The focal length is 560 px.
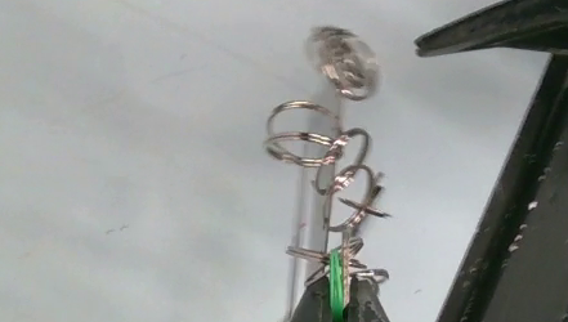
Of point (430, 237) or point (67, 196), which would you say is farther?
point (430, 237)

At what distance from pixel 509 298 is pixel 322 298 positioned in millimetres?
273

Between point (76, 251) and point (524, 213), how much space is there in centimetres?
28.0

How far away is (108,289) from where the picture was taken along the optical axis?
1.050ft

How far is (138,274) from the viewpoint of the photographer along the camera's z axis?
0.323 m

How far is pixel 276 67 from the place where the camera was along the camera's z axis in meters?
0.353

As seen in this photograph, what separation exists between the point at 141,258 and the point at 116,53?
0.120 meters

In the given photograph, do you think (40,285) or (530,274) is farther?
(530,274)

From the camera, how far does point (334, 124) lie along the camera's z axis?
1.153 feet

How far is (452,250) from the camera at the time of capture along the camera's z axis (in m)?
0.350

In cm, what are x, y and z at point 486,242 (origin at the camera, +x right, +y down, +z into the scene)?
(13.5, 5.4, 35.5)

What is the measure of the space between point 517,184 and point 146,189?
241 mm

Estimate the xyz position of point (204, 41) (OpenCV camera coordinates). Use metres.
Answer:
(-0.047, -0.071, 0.350)

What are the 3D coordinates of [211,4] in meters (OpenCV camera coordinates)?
(-0.042, -0.094, 0.355)

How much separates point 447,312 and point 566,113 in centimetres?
16.2

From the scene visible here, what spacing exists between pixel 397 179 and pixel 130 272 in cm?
17.1

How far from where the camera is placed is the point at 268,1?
360mm

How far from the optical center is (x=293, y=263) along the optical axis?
33.5 cm

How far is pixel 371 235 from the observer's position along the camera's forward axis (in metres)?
0.344

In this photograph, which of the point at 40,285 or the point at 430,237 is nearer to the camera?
the point at 40,285

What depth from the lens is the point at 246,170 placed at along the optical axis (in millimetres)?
341
